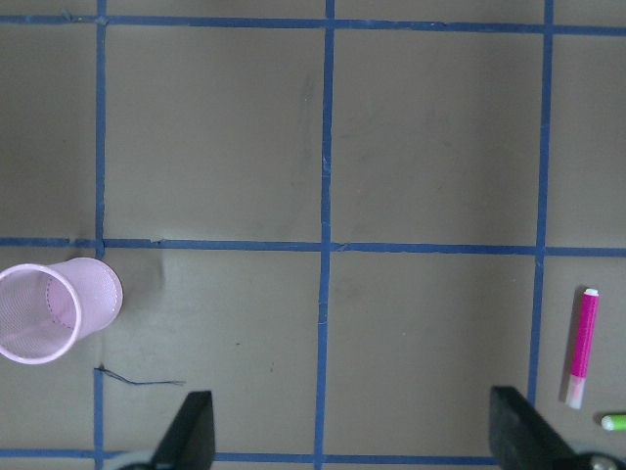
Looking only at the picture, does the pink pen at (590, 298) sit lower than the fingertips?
no

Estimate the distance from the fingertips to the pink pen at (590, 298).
44.8 centimetres

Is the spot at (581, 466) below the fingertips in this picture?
yes

